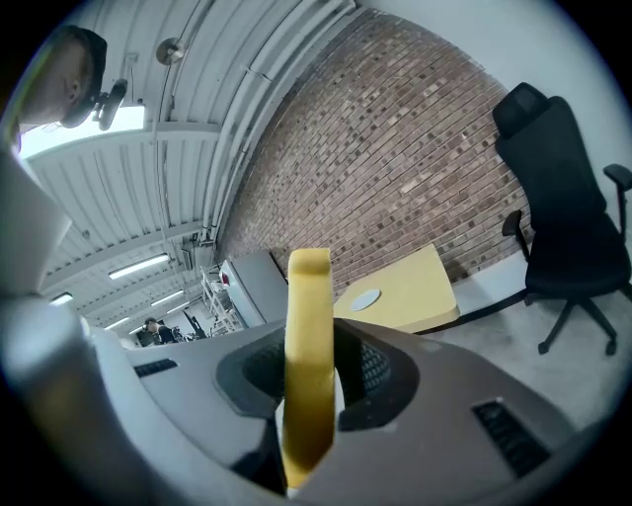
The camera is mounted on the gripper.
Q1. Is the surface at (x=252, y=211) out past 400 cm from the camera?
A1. no

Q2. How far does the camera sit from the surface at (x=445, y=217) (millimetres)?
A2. 793 mm

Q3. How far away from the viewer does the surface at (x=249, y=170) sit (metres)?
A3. 1.834 m

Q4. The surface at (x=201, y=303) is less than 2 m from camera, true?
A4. no

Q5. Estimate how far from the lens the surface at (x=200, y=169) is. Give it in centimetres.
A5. 175.6 cm

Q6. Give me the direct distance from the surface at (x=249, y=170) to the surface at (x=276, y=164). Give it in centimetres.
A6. 60.1 cm

